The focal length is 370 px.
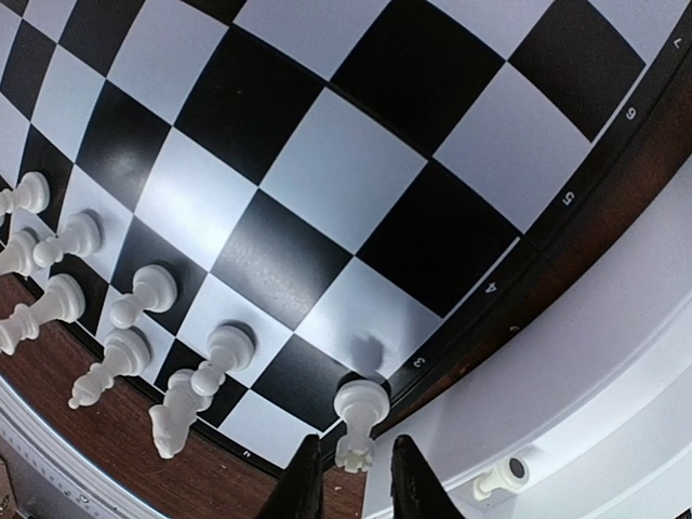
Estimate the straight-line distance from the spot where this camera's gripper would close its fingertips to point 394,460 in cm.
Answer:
1.2

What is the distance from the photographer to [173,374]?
0.118 m

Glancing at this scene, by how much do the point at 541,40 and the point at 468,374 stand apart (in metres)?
0.110

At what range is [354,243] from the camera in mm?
97

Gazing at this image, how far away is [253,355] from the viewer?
0.114 meters

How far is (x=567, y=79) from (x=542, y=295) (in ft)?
0.231

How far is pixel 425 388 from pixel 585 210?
0.074 meters

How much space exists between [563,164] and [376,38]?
2.26 inches

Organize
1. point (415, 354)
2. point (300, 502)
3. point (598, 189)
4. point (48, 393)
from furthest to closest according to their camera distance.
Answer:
1. point (48, 393)
2. point (415, 354)
3. point (598, 189)
4. point (300, 502)

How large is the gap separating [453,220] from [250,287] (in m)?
0.060

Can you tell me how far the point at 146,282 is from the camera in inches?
3.97

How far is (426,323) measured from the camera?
0.103 meters

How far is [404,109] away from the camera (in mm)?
84

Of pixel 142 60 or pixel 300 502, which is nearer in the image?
pixel 300 502

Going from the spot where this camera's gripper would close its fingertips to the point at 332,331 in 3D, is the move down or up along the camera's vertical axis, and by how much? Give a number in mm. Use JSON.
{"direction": "up", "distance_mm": 32}

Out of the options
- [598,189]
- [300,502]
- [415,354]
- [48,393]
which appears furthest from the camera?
[48,393]

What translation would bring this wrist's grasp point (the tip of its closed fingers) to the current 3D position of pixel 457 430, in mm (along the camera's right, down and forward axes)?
(33, 2, 15)

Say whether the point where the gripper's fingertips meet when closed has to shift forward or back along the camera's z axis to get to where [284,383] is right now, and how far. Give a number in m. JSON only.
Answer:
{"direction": "forward", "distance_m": 0.025}

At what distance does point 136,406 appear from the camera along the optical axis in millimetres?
159

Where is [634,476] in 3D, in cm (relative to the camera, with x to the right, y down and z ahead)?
(11.9, 9.2, 10.3)

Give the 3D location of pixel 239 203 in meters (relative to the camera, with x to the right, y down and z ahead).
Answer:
(-0.031, -0.014, 0.097)

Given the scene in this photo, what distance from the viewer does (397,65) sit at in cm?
8.0

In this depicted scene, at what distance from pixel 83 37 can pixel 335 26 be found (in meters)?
0.085

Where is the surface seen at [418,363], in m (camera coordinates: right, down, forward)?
(0.021, 0.033, 0.109)

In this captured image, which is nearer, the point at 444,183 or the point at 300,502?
the point at 300,502

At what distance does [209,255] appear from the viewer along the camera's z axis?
0.103 m
